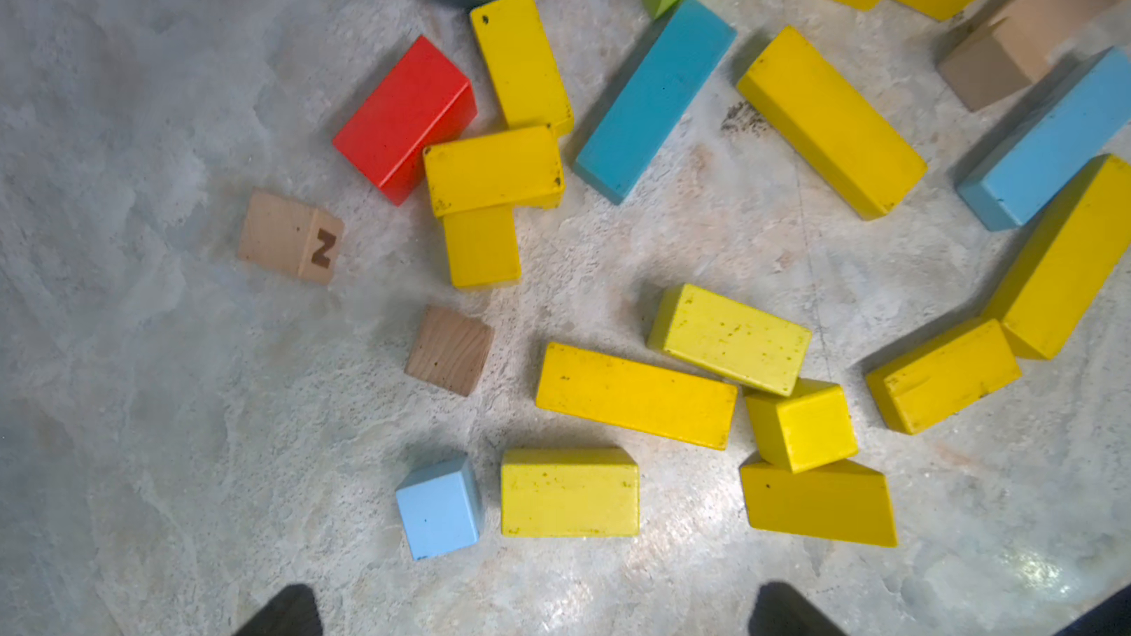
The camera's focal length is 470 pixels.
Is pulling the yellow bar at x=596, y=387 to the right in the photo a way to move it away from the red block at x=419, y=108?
yes
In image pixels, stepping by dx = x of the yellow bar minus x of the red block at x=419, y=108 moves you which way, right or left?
right
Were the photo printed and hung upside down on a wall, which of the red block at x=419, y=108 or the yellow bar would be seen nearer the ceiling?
the yellow bar
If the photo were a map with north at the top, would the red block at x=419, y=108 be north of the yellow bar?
yes
